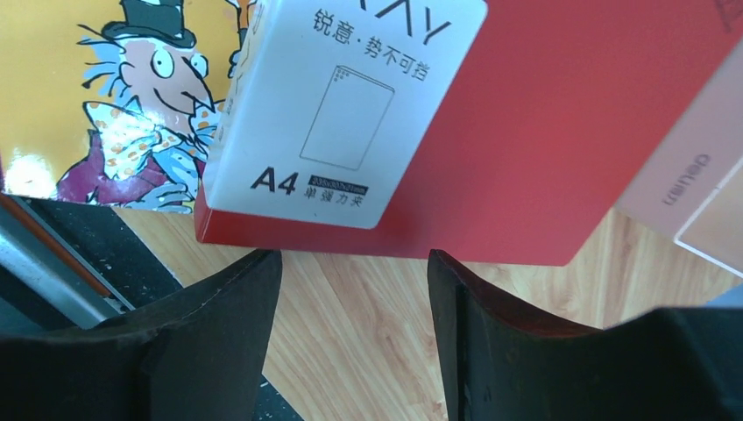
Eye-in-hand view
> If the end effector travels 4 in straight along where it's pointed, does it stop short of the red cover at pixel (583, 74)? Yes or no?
no
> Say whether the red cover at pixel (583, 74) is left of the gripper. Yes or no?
no
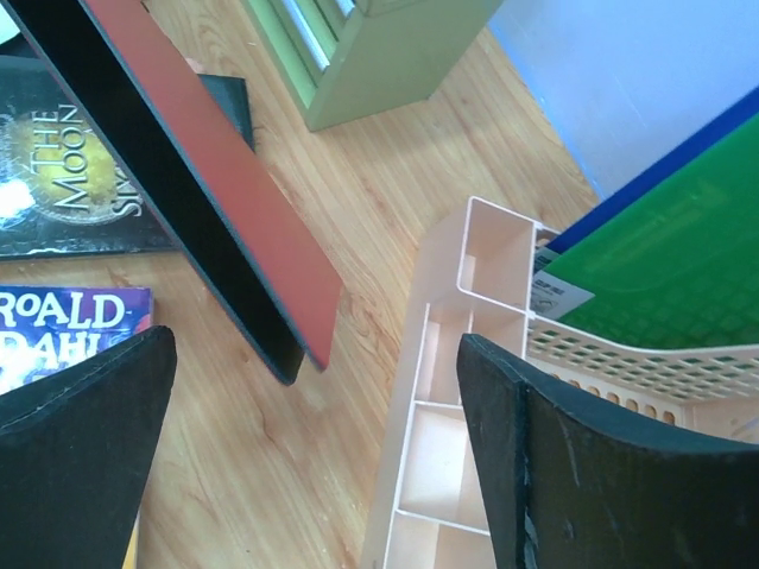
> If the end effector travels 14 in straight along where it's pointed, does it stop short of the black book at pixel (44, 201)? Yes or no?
no
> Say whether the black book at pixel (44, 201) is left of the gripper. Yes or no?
yes
